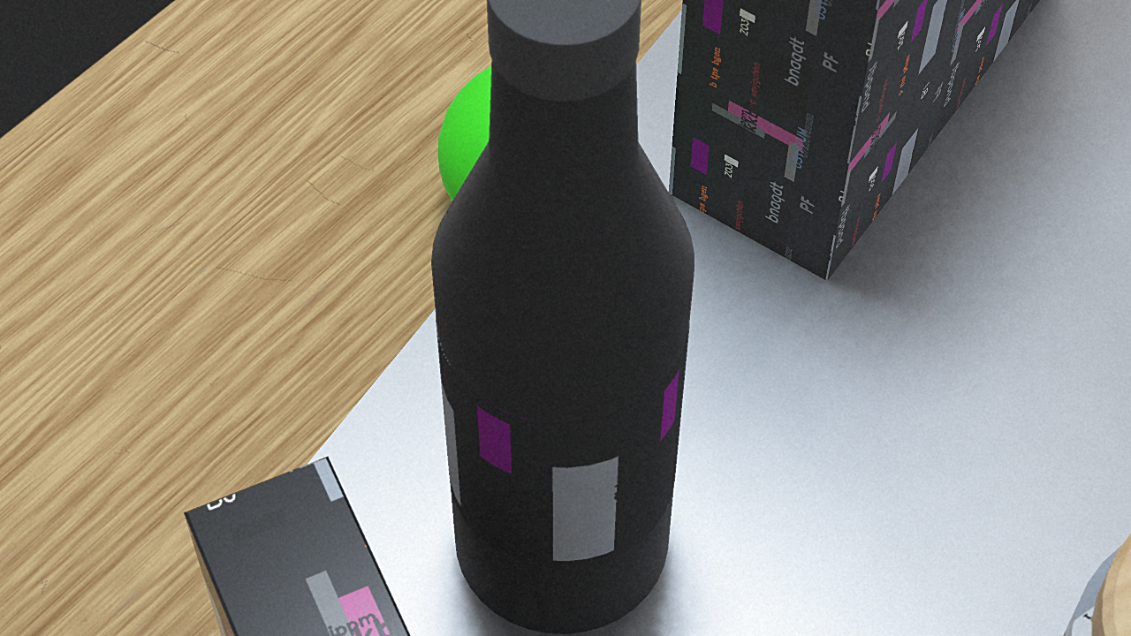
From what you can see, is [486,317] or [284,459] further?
[284,459]

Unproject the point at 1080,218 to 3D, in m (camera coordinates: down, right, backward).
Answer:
(-0.031, 0.158, -0.674)

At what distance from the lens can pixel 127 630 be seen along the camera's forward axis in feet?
1.963

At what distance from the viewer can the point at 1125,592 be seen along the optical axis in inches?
17.87

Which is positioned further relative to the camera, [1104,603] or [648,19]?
[648,19]

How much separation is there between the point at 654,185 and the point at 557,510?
10.1 centimetres

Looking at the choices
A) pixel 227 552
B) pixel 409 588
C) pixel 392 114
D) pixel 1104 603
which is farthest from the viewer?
pixel 392 114

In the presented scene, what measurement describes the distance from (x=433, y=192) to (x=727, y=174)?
0.308 feet

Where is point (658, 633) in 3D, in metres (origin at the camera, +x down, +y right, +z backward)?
(0.086, 0.025, -0.598)

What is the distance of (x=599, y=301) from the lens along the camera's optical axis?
472 millimetres

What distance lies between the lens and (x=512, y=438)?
512 mm

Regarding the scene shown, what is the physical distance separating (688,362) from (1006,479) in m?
0.098

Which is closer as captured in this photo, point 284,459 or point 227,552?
point 227,552

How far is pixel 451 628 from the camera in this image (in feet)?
1.963

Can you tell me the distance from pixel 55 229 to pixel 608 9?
12.00 inches

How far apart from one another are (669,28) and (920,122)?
0.098 metres

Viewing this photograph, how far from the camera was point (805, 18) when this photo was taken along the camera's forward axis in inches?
22.66

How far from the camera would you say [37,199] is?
2.221ft

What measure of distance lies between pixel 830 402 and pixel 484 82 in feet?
0.450

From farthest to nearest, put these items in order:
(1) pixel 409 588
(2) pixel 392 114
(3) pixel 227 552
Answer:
(2) pixel 392 114
(1) pixel 409 588
(3) pixel 227 552

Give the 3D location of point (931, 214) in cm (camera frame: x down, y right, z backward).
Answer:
(-3.2, 11.3, -67.4)

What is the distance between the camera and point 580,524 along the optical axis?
0.544 meters

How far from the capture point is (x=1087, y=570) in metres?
0.609
